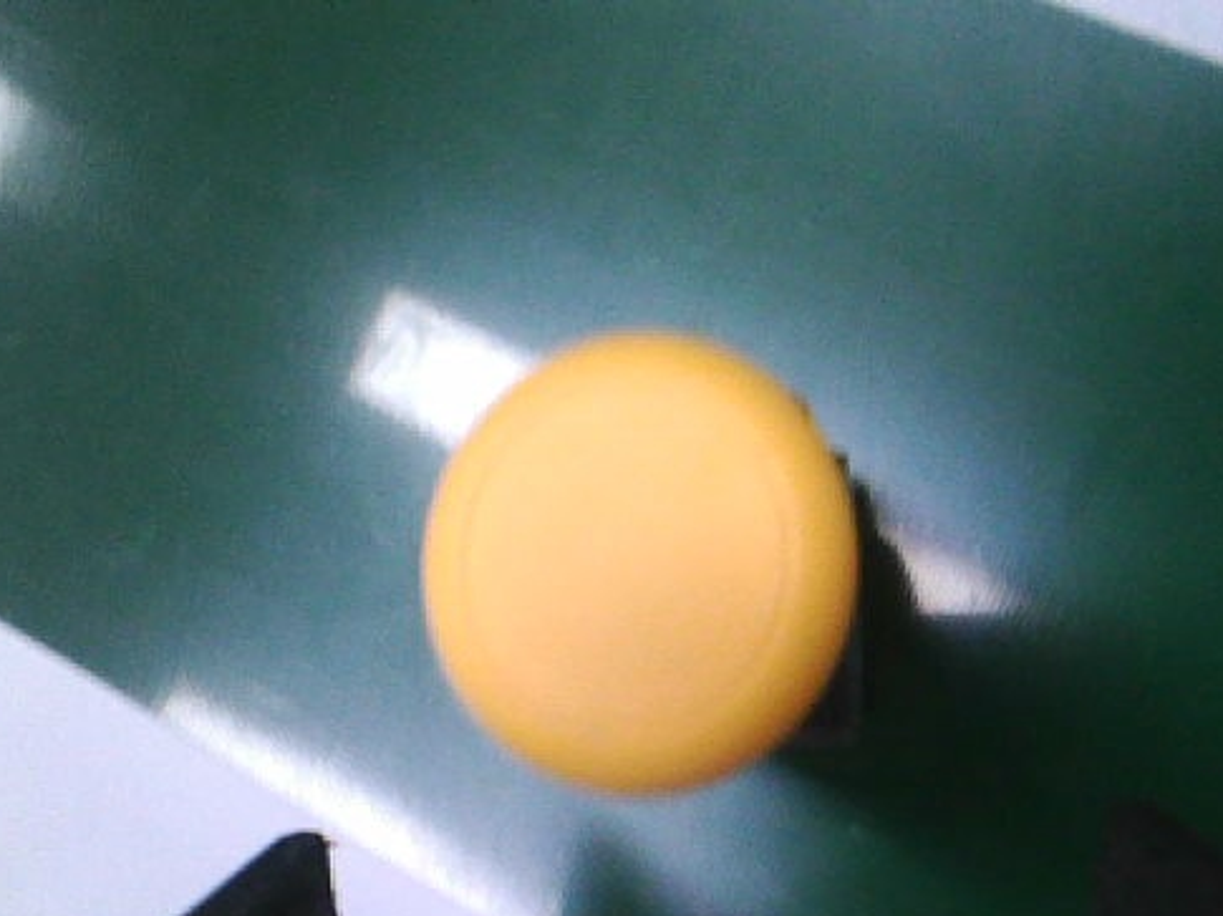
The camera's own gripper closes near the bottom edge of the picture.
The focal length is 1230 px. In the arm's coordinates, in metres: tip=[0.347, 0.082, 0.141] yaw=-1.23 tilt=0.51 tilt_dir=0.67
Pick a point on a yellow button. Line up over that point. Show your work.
Yellow button: at (644, 553)
Where the gripper would land: (799, 852)
Gap right in the picture ≈ -0.005 m
Gap up in the picture ≈ 0.034 m
Picture right, in the arm's axes = (cos(yaw), sin(yaw)) = (cos(-1.23), sin(-1.23)) = (0.334, -0.942)
Picture up, in the arm's axes = (-sin(yaw), cos(yaw)) = (0.942, 0.334)
Move = gap right × picture right + gap up × picture up = -0.005 × (0.334, -0.942) + 0.034 × (0.942, 0.334) = (0.030, 0.016) m
Goal = tip + move = (0.347, 0.082) + (0.030, 0.016) = (0.377, 0.098) m
Distance to move = √(0.030² + 0.016²) = 0.034 m
Lined up before moving (within 0.02 m)? 0.034 ≥ 0.02, so no
